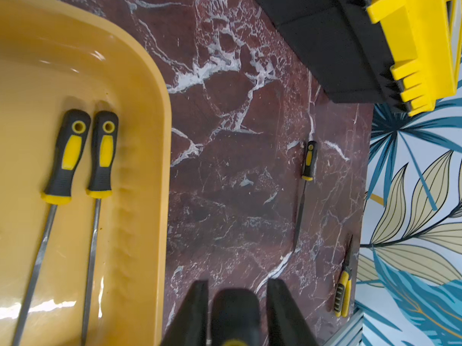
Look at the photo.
- What's the along-axis gap between the gripper tips and the loose file at (308,161)? Give it in cm. Return JSON.
- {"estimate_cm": 29.8}
- Relative to the gripper, how far over to the left or right is the loose file at (308,161)? Give it in cm. Return JSON. Positive means right.
- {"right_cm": 11.7}
